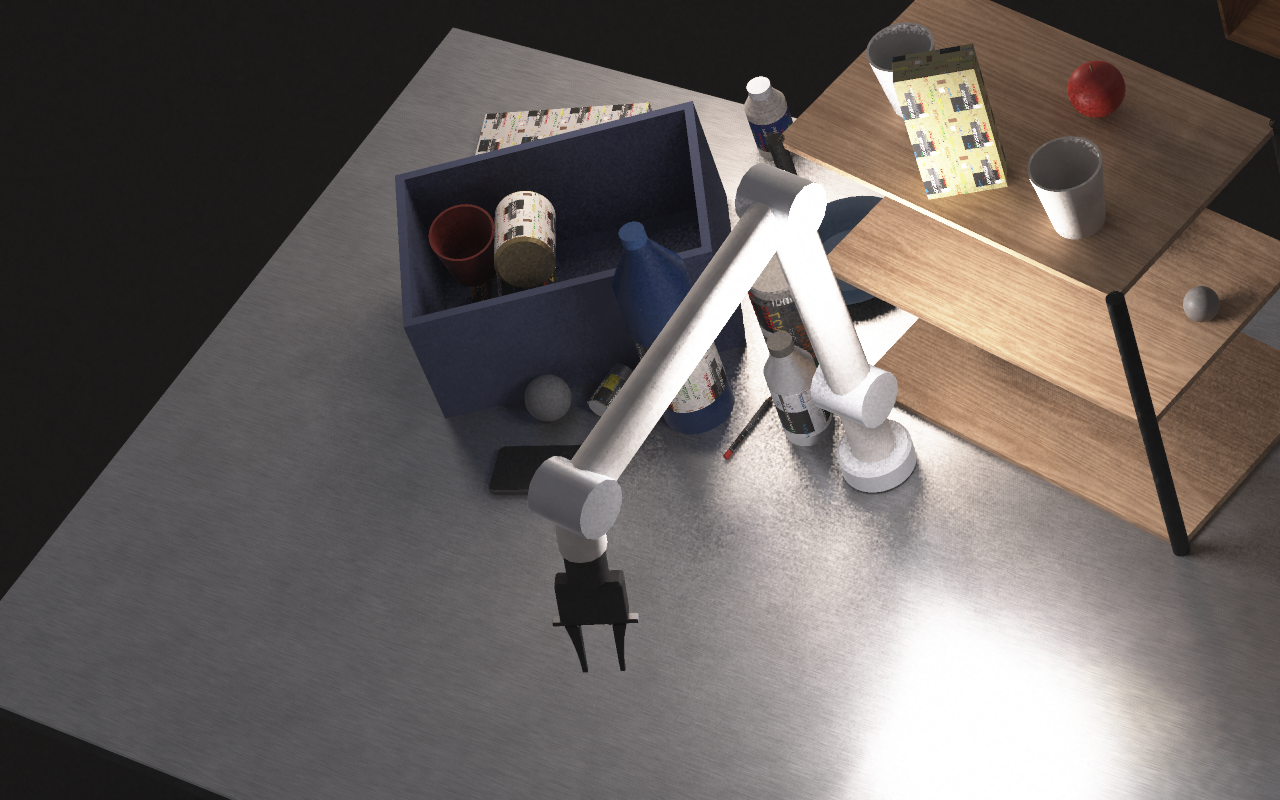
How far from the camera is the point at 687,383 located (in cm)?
487.7

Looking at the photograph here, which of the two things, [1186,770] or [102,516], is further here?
[102,516]

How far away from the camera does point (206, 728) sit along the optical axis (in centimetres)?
484.3

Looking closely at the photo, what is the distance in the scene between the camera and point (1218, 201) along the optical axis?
20.118ft

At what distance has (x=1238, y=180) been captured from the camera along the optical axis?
6149 mm

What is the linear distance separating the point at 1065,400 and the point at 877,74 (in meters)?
0.507

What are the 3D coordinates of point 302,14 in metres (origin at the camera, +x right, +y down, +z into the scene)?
(-0.564, -0.644, 6.950)

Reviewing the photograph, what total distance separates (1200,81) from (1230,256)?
1.734 m

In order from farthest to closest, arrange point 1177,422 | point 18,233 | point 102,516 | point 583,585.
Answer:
1. point 18,233
2. point 102,516
3. point 1177,422
4. point 583,585

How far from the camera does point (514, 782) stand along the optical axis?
4672 mm

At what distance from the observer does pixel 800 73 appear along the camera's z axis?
6.543m

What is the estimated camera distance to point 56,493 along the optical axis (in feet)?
20.893

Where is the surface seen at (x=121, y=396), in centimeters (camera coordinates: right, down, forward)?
(-80.6, -0.5, 646.9)

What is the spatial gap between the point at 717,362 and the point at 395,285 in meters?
0.535

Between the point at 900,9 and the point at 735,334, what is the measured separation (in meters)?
1.695

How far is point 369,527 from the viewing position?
4983 millimetres

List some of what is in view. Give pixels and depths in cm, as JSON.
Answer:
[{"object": "bottle", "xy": [795, 391], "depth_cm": 481.3}, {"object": "ball", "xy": [548, 397], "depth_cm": 497.7}]

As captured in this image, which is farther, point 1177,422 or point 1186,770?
point 1177,422
